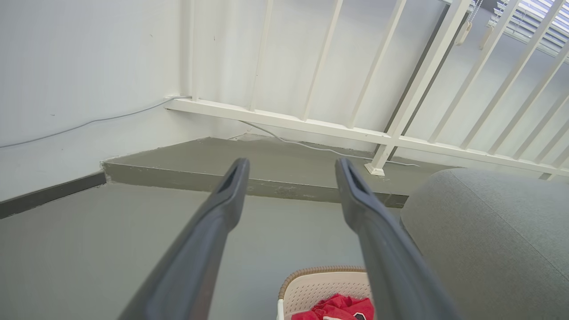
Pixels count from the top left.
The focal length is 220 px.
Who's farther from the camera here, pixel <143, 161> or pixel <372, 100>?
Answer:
Pixel <372, 100>
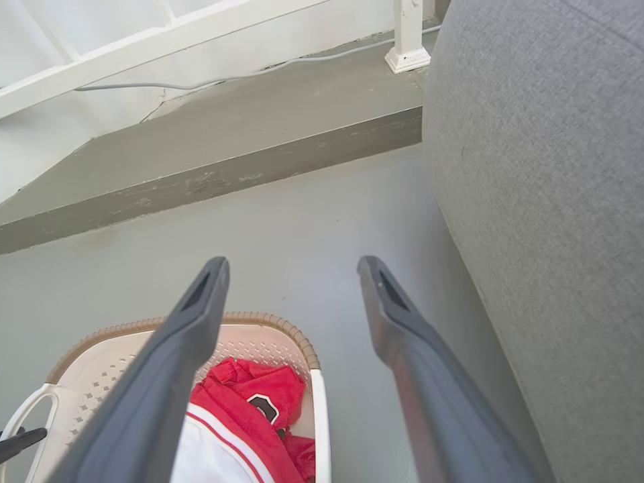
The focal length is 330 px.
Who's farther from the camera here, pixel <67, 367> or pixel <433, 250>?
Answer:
Pixel <433, 250>
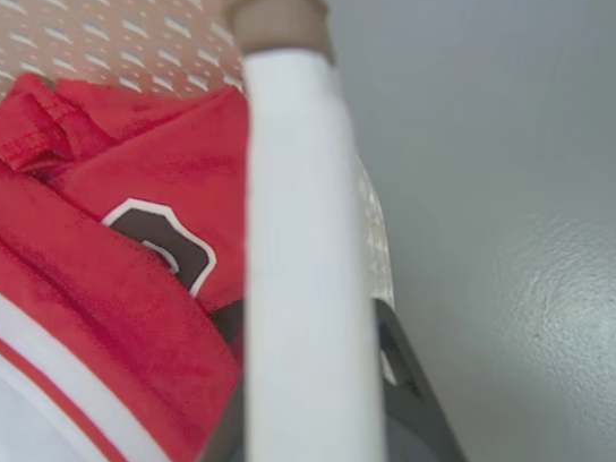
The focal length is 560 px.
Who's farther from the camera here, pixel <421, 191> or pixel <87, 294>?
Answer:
Pixel <421, 191>
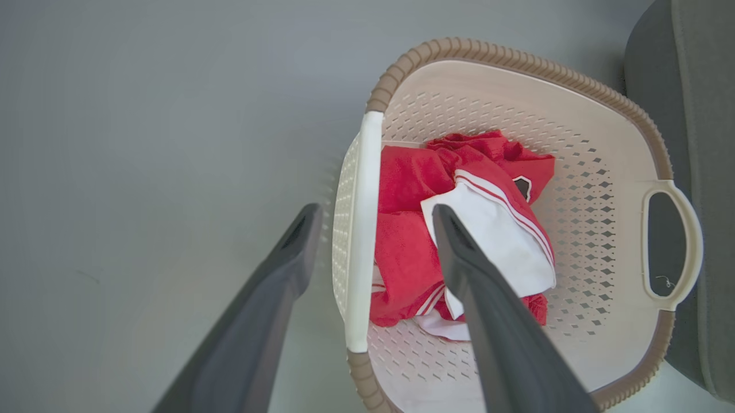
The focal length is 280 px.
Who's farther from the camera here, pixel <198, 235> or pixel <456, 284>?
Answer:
Pixel <198, 235>
